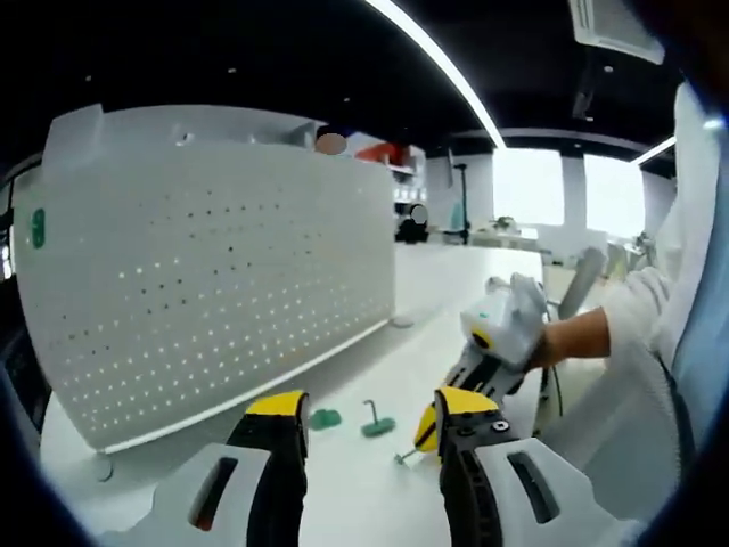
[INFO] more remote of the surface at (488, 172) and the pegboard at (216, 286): surface at (488, 172)
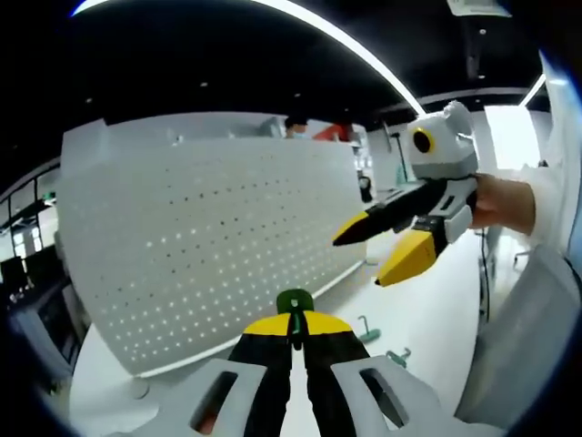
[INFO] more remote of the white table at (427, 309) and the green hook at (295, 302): white table
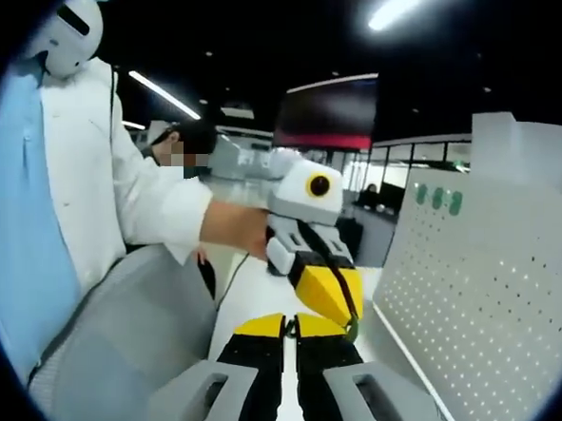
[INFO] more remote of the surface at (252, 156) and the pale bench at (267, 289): surface at (252, 156)
